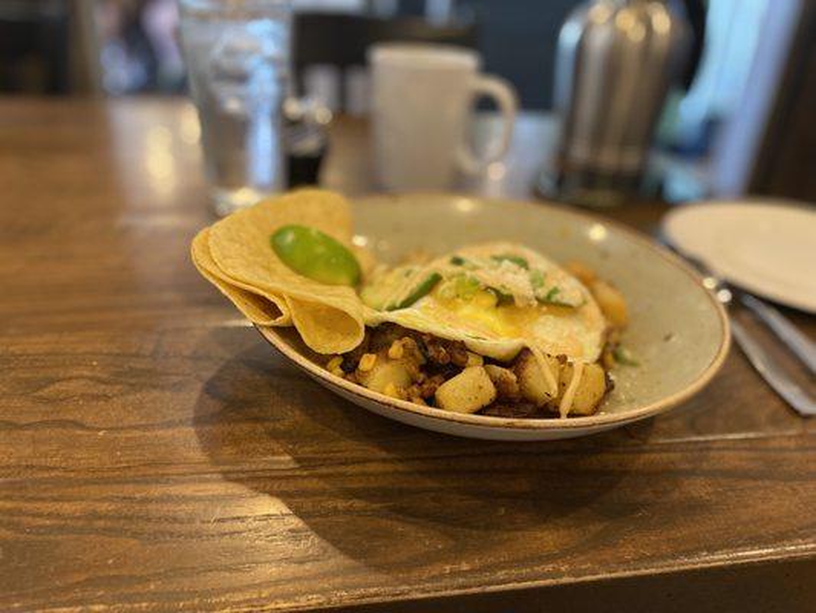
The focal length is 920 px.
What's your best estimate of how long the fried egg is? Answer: 112 mm
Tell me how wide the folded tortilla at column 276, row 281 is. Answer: 81 mm
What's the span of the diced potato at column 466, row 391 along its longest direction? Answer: 24 mm
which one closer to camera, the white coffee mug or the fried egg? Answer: the fried egg
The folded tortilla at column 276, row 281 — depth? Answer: 416 mm
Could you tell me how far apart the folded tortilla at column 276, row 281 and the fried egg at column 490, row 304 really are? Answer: 98 mm
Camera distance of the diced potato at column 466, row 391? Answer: 379 mm
